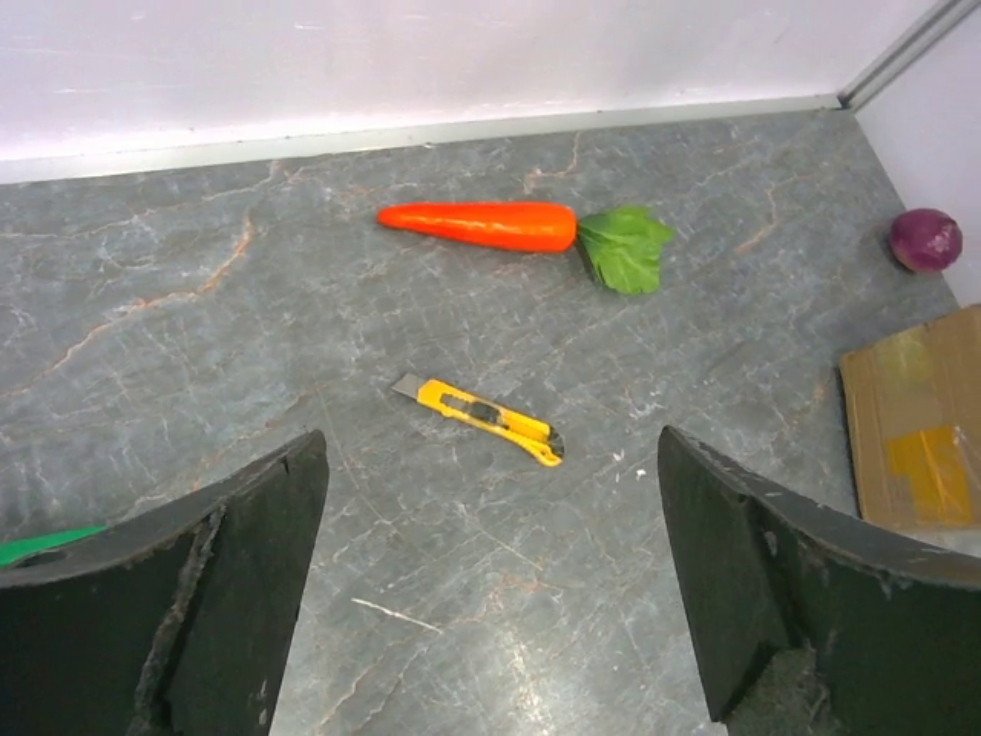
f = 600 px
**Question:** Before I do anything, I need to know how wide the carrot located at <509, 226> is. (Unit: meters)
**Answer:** 0.036 meters.

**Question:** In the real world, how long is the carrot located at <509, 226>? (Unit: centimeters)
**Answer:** 16.0 centimeters.

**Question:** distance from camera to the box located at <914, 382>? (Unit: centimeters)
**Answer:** 52.9 centimeters.

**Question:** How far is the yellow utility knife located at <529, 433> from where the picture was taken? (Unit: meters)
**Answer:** 0.492 meters.

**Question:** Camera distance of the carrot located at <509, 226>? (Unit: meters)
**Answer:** 0.524 meters.

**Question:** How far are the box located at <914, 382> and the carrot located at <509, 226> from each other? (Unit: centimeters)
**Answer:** 38.5 centimeters.

